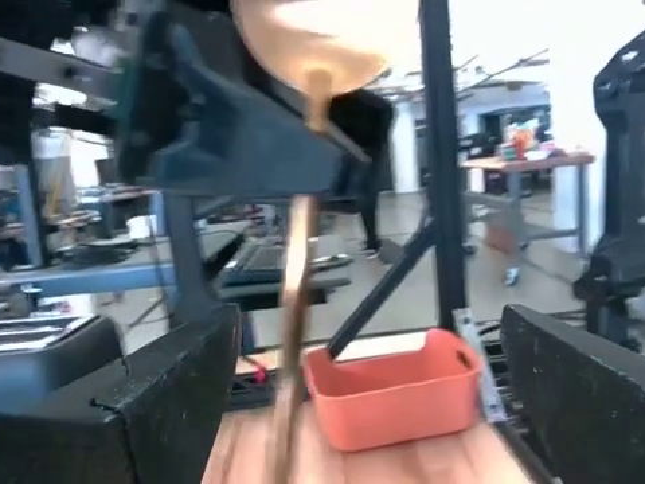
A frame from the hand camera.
1. What depth would a depth sensor at the camera report for pixel (526, 53)?
3.98 m.
2. Estimate depth: pixel (89, 75).
0.14 m.
3. i need the depth for pixel (578, 113)
3.62 m.
